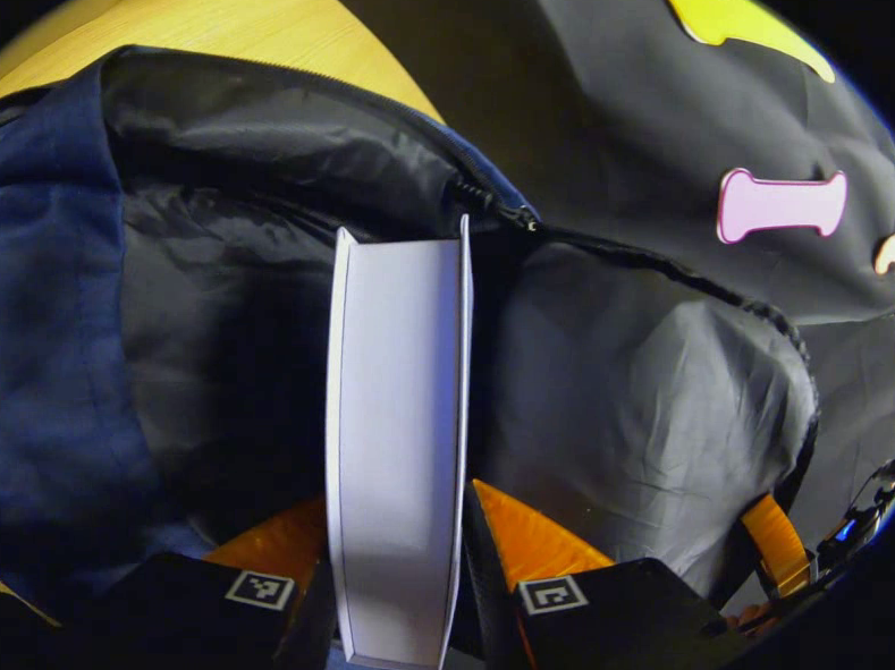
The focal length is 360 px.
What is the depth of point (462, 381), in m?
0.103
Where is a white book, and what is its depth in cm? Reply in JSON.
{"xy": [400, 327], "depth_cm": 10.9}
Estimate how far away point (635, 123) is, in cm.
28.4
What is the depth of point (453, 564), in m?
0.093
